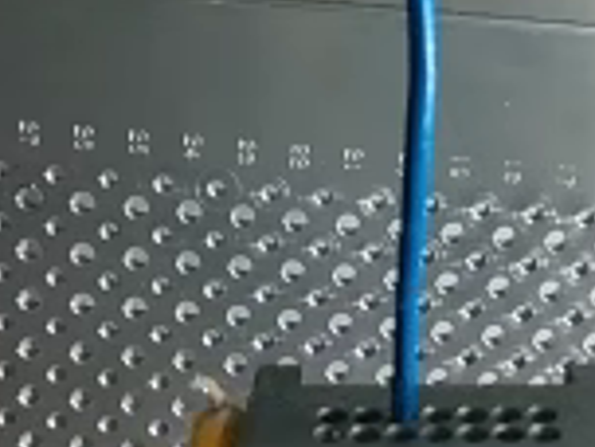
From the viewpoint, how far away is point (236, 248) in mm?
454

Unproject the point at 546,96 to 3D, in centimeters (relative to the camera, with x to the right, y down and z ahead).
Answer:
(9.1, -4.7, 42.8)

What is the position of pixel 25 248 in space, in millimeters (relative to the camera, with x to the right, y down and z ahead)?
(-103, 10, 463)

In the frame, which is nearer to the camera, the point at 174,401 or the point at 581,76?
the point at 581,76

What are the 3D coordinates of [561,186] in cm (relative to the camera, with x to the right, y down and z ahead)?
(9.9, -1.4, 43.6)

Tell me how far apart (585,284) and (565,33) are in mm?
95

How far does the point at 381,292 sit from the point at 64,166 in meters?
0.128

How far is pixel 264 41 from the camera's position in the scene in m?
0.433

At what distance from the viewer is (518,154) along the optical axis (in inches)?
17.12

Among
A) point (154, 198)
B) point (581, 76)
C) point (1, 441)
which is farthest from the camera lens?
point (1, 441)

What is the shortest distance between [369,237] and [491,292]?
0.052 m

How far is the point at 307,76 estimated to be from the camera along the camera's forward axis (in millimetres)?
435

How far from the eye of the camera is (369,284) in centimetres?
45.3

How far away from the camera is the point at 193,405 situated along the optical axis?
473mm

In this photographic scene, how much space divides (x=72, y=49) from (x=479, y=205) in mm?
159

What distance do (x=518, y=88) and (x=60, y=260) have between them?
0.608 ft

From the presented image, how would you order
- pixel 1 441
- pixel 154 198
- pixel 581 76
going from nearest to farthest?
pixel 581 76 → pixel 154 198 → pixel 1 441

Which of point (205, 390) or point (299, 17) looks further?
point (205, 390)

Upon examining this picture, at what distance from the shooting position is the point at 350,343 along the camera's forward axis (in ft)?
1.509

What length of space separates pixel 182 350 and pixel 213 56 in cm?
11.5

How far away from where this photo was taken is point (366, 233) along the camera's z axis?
448 millimetres

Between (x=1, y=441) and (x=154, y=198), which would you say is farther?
(x=1, y=441)

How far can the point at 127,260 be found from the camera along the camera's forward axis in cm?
46.0
